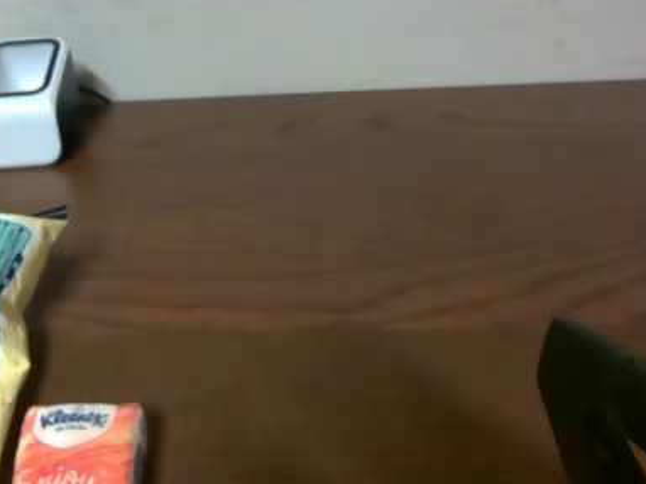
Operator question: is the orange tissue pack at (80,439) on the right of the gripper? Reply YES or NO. NO
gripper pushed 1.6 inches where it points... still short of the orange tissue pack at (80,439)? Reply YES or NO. YES
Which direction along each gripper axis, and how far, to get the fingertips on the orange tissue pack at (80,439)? left 2.8 inches / down 4.8 inches / forward 3.5 inches
